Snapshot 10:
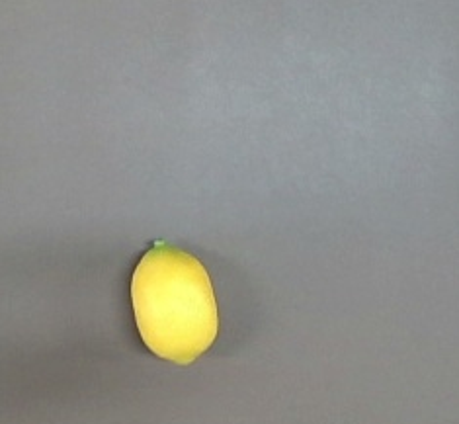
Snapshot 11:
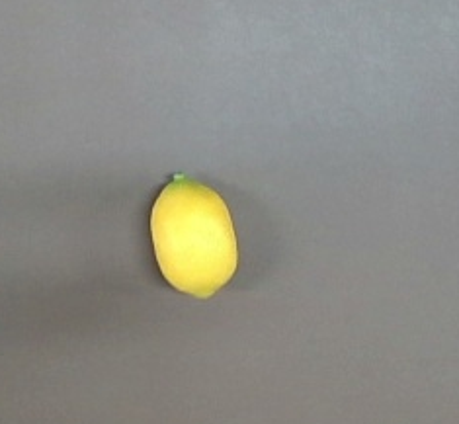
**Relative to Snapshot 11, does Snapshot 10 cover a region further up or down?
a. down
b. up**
b. up

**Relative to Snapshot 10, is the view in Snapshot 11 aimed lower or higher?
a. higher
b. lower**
b. lower

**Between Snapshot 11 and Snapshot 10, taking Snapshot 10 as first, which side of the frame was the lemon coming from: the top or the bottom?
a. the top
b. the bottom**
b. the bottom

